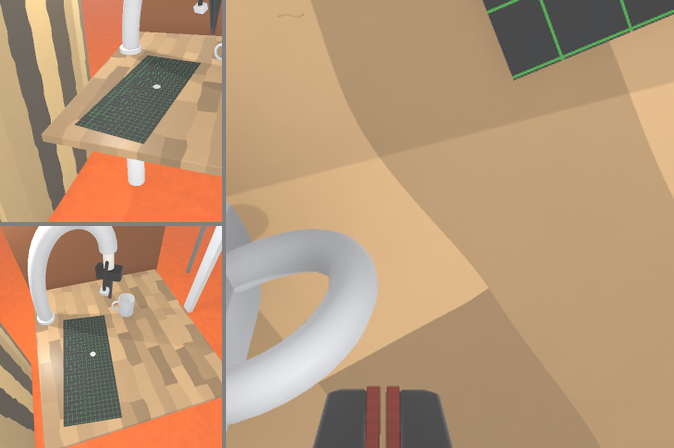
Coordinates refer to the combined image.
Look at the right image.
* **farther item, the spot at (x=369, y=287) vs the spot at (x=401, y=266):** The spot at (x=401, y=266)
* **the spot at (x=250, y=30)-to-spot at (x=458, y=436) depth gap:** 5.3 centimeters
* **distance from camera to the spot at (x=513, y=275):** 23.8 centimeters
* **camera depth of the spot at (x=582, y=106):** 21.9 centimeters
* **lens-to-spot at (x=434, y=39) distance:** 21.0 centimeters
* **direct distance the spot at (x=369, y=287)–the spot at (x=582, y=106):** 7.8 centimeters
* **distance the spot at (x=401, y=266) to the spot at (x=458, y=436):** 5.7 centimeters
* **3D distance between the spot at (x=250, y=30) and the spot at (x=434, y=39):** 4.4 centimeters
